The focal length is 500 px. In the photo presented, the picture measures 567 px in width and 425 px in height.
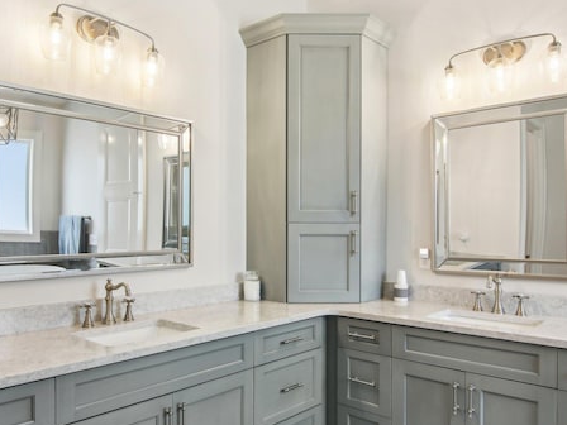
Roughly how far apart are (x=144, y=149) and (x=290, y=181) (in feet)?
2.87

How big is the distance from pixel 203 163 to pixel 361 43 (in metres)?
1.15

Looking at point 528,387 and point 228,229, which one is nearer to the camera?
point 528,387

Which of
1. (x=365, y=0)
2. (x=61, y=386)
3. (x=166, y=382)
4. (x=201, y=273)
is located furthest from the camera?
(x=365, y=0)

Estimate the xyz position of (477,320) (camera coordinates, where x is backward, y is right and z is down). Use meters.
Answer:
(-2.68, 0.99, 0.55)

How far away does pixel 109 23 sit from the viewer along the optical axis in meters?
2.29

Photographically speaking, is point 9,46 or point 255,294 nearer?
point 9,46

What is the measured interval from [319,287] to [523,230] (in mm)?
1106

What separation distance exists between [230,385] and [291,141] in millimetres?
1424

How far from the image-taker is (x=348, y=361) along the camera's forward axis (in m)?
2.71

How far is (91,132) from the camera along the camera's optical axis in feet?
7.39

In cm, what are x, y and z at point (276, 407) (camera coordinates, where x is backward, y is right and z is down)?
(-244, -4, 95)

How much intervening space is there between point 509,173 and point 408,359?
3.66ft

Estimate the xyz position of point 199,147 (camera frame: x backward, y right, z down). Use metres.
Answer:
(-2.81, -0.48, -0.37)

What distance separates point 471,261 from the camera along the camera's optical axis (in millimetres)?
2870

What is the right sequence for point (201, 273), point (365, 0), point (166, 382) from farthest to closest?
point (365, 0) > point (201, 273) > point (166, 382)

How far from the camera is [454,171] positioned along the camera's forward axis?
2921mm

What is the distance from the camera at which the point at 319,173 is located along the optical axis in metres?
2.95

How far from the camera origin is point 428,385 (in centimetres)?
245

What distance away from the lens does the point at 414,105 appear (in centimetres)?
310

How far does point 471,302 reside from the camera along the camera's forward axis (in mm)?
2844

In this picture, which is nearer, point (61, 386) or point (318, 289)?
point (61, 386)

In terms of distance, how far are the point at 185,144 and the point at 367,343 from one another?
1426mm
